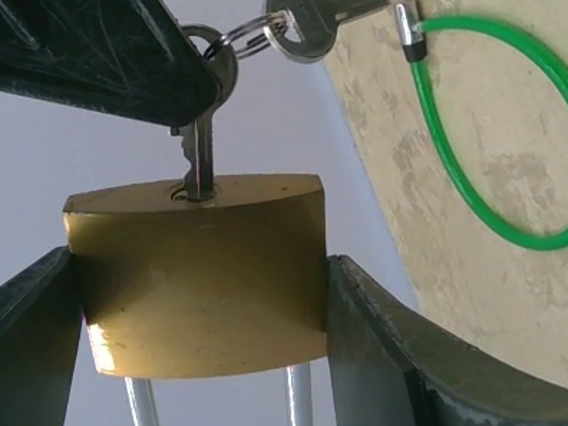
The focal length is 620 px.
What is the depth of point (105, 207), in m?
0.13
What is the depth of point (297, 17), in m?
0.14
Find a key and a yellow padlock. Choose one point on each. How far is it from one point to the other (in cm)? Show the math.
Key: pixel (319, 13), depth ≈ 13.6 cm
Yellow padlock: pixel (200, 273), depth ≈ 12.7 cm
Gap in the image plane ≈ 6.1 cm
Depth gap = 13.6 − 12.7 = 0.9 cm
Distance = √(gap in the image plane² + depth gap²) = √(6.1² + 0.9²) = 6.2 cm
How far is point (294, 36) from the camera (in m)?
0.14
